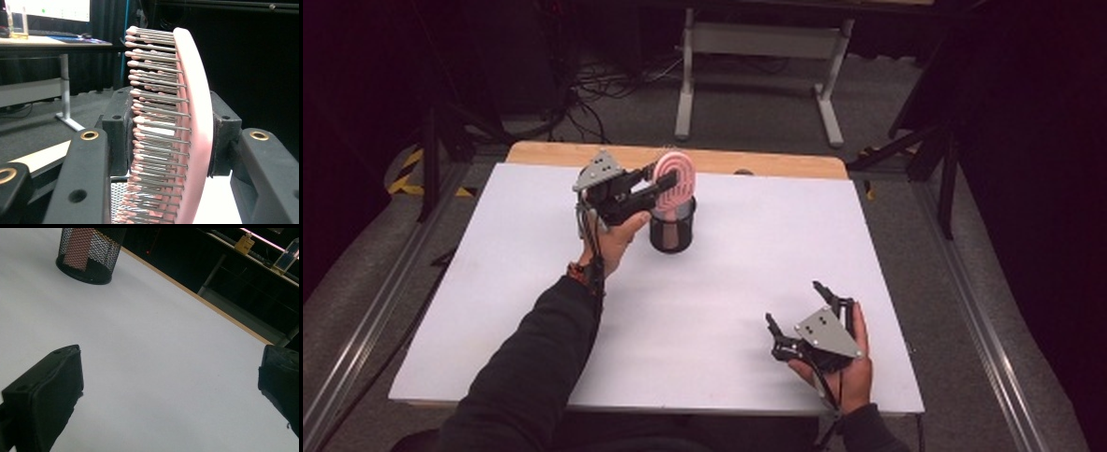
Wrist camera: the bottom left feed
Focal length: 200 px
Measured in 3D, the distance from pixel (x=84, y=249) to pixel (x=262, y=306) is 63 inches.
Measured from the camera, pixel (x=163, y=377) is 8 inches away.
Pixel (x=84, y=249) appears at a camera distance of 10 inches.
The range from the camera to pixel (x=258, y=298) is 60 inches.
The camera's distance to pixel (x=262, y=306) is greater than its distance to pixel (x=60, y=397) by 58 inches.
The segment joining pixel (x=163, y=377) and pixel (x=60, y=397) has a length of 6 inches.
Pixel (x=251, y=237) appears at a camera distance of 54 inches.
